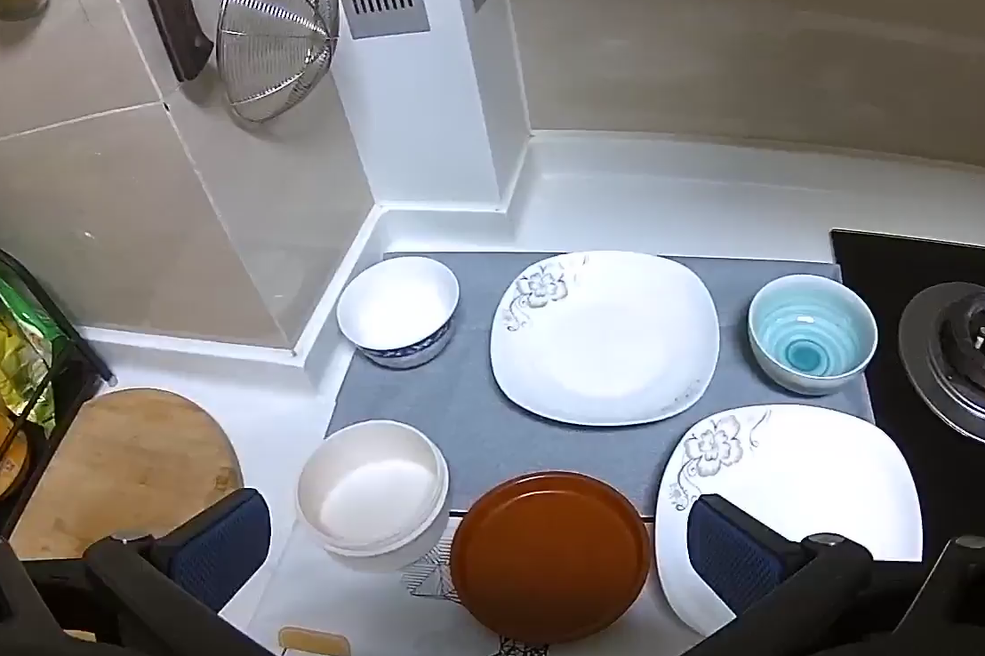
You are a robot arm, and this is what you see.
Horizontal position check: is the brown round plate seen at (551, 566) right or left of the strainer in the image?

right

With the white blue-rimmed bowl seen at (399, 308) as the goal, is the required motion of the teal bowl seen at (811, 332) to the left or to the right in the image?

left

With the wooden board seen at (130, 458) as the goal, is the required motion of the teal bowl seen at (811, 332) to the left or to the right in the image?

left

Going by the photo, to move the cream bowl seen at (372, 499) to where the wooden board seen at (130, 458) is, would you go right or left?

left

In the robot's view, is the brown round plate seen at (551, 566) narrower than 9 cm?

no

